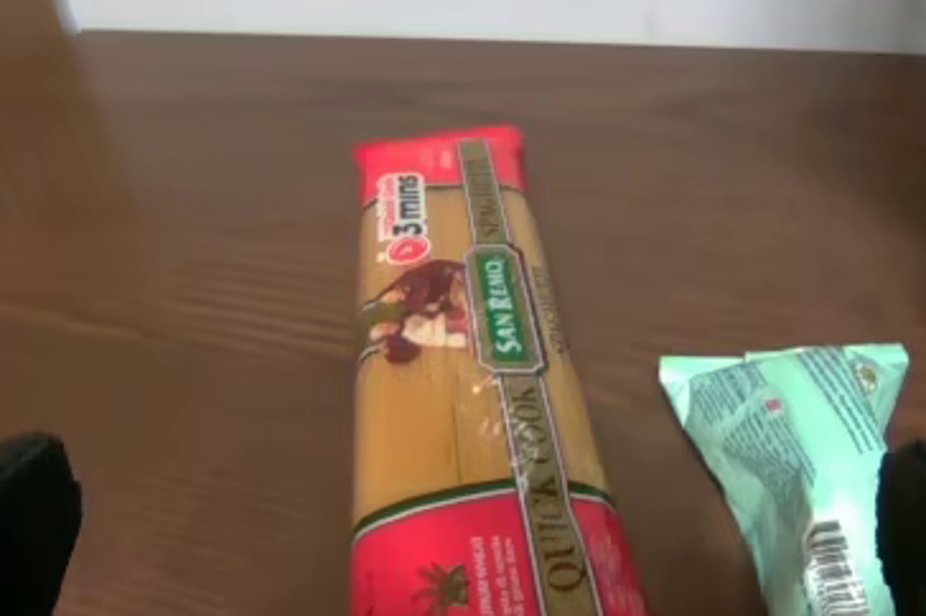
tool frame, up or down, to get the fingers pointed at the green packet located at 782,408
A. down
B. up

A

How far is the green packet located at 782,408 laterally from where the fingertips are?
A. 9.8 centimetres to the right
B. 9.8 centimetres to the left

A

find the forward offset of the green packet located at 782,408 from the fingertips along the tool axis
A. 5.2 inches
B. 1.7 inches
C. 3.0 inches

A

